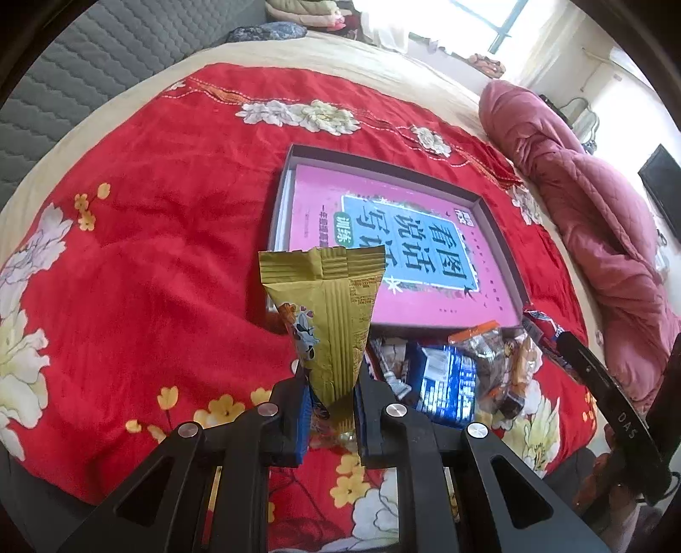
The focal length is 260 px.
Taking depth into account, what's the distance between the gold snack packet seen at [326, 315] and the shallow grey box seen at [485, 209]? About 37.9 cm apart.
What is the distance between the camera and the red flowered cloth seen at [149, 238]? It's roughly 20.0 cm from the lens.
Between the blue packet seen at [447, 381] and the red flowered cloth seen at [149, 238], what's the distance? Looks like 28.1 cm.
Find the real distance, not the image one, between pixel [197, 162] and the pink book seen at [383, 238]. I'd say 23.6 cm.
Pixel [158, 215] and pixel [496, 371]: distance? It's about 35.6 cm.
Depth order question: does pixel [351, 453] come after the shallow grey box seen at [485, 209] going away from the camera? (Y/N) N
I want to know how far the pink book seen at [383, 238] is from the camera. I'd say 27.9 cm.
